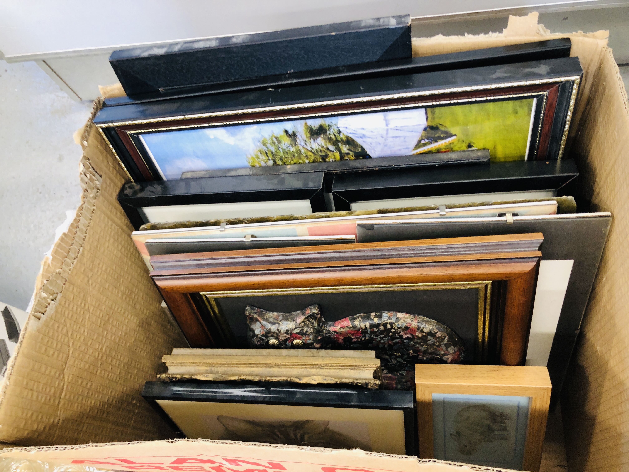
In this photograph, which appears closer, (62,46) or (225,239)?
(225,239)

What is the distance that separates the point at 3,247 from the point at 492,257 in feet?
4.27

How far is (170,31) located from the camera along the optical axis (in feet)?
3.54

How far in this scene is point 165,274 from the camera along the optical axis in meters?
0.71

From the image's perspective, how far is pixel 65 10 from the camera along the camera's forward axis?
1.09 meters

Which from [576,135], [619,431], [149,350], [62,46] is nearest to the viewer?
[619,431]

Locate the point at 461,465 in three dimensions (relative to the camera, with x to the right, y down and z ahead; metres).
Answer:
(0.15, 0.23, 0.48)

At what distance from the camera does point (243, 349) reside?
0.74 meters

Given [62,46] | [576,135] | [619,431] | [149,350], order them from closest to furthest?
1. [619,431]
2. [576,135]
3. [149,350]
4. [62,46]

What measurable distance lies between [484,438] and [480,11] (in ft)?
2.60

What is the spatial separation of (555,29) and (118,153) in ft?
2.87

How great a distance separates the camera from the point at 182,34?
3.56 ft

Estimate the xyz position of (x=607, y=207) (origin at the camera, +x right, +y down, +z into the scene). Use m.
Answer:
(0.40, -0.04, 0.64)

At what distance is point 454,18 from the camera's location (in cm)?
95

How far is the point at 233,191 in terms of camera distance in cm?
73

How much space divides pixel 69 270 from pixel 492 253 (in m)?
0.62

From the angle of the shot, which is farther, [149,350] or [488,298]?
[149,350]

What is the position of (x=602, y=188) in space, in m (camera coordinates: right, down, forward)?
(0.40, -0.07, 0.65)

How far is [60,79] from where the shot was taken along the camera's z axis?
136 centimetres

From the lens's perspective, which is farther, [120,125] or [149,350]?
[149,350]

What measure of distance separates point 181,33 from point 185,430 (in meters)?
0.85

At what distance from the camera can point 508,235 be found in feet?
1.96

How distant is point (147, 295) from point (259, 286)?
326 mm
